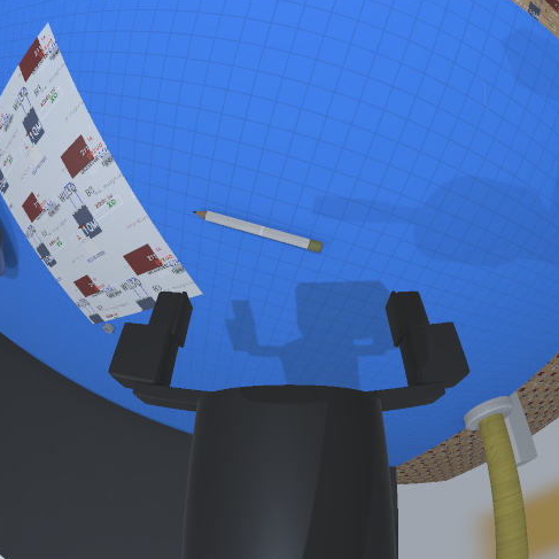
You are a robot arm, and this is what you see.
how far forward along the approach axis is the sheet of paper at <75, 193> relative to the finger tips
11.1 centimeters
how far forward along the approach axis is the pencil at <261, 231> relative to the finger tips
7.9 centimeters
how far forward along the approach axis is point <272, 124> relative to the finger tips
9.9 centimeters
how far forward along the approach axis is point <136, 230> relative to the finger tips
9.7 centimeters
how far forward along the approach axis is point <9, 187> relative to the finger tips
12.8 centimeters
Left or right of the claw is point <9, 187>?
left
